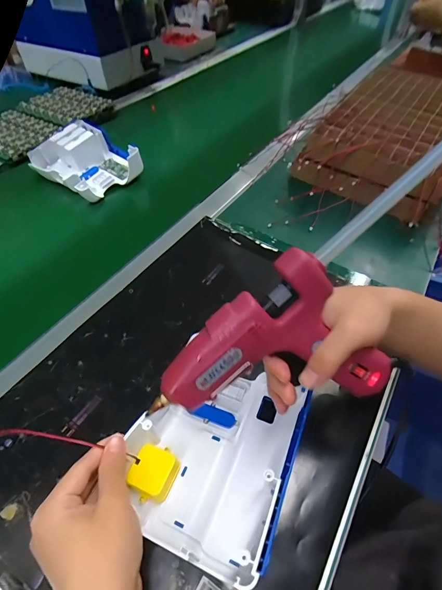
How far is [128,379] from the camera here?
38.6 centimetres

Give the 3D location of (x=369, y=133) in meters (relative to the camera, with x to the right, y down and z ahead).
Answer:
(0.274, -0.296, 0.610)

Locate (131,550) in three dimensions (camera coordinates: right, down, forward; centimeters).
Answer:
(-6.2, 17.7, 23.0)

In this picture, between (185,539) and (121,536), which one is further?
(185,539)

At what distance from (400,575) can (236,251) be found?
442mm

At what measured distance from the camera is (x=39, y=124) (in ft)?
2.446

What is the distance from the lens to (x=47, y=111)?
0.779m

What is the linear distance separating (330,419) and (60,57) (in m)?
1.050

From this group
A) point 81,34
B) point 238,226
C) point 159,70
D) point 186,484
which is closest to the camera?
point 186,484

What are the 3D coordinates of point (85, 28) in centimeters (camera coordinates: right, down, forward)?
(-32.5, -63.6, 79.3)

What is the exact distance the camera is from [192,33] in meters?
1.261

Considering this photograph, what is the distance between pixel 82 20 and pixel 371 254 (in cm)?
85.1

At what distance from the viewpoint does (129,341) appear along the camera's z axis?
16.42 inches

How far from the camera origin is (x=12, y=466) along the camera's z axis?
32.3cm

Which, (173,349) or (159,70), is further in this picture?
(159,70)

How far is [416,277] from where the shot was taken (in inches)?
20.91

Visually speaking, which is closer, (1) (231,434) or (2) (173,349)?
(1) (231,434)

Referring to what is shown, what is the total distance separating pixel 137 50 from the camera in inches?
35.32

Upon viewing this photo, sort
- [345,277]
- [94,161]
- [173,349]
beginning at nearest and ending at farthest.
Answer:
1. [173,349]
2. [345,277]
3. [94,161]

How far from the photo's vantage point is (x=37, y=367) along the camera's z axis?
15.19 inches

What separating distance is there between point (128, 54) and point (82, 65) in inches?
4.85

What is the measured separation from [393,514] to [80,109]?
0.981 metres

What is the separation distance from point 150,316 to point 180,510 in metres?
0.228
